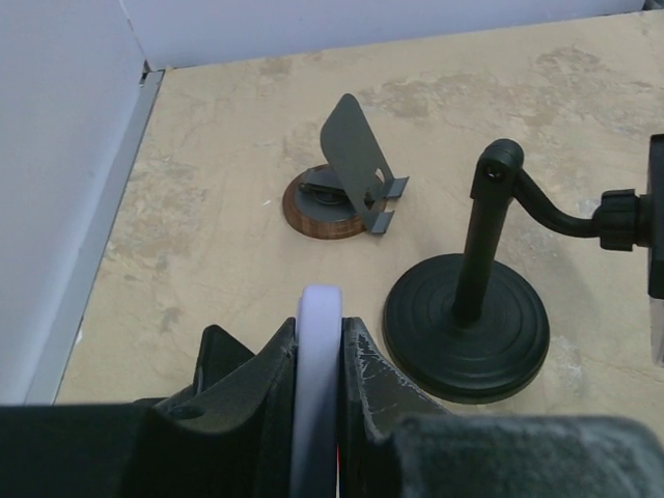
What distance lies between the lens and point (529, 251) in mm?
346

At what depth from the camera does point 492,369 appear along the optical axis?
10.66 inches

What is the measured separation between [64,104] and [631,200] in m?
0.473

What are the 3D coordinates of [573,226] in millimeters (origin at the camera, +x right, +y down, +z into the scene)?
(110, -10, 197)

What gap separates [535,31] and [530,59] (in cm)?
7.6

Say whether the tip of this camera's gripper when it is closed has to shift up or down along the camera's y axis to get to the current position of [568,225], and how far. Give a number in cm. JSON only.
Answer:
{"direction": "up", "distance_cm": 3.7}

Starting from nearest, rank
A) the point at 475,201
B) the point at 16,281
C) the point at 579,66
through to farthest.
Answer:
the point at 475,201 → the point at 16,281 → the point at 579,66

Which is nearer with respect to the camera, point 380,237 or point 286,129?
point 380,237

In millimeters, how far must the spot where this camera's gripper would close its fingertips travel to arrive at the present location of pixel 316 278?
205

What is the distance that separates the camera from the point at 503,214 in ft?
0.703

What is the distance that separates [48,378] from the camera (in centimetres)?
32.7

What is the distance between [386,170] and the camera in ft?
1.280

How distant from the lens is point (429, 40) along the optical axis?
1.934 ft

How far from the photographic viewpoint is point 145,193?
444mm

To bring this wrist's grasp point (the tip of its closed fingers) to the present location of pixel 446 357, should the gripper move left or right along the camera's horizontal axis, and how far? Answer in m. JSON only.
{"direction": "right", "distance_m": 0.074}

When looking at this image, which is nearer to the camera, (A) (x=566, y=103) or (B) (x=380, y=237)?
(B) (x=380, y=237)

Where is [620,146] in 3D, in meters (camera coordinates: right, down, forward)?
(0.278, -0.098, 0.414)

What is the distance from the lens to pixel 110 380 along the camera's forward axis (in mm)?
314

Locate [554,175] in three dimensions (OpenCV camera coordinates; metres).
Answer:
(0.204, -0.067, 0.398)

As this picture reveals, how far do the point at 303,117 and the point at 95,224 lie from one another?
239 millimetres

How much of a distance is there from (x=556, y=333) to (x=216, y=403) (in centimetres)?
28.0

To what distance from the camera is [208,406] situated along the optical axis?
0.079 metres

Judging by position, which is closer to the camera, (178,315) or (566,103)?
(178,315)

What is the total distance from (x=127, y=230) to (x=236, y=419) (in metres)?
0.385

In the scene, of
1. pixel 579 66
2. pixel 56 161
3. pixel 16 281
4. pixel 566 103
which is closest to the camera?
pixel 16 281

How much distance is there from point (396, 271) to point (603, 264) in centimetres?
15.8

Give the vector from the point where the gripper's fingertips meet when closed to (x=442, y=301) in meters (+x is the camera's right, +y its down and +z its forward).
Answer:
(0.078, 0.010, 0.157)
